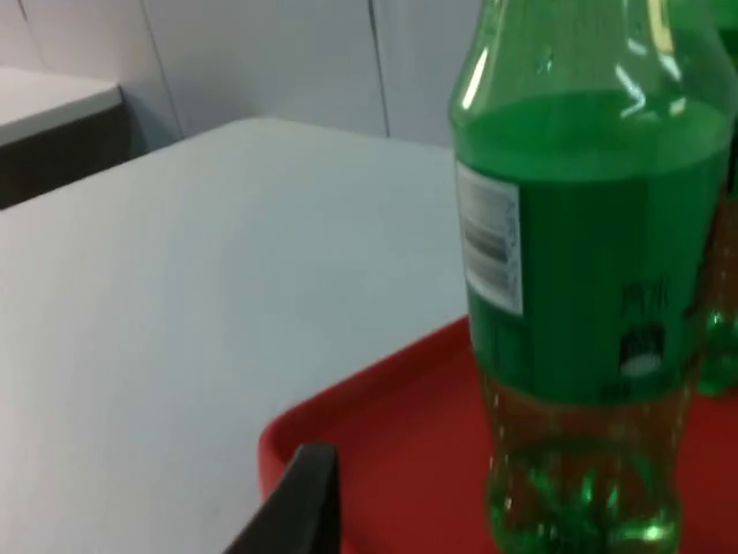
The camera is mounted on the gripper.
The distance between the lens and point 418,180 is 57 cm.
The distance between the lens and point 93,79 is 105 cm.
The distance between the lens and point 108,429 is 35 cm.
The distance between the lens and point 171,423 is 35 cm.
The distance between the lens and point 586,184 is 15 cm.
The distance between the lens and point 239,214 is 56 cm.
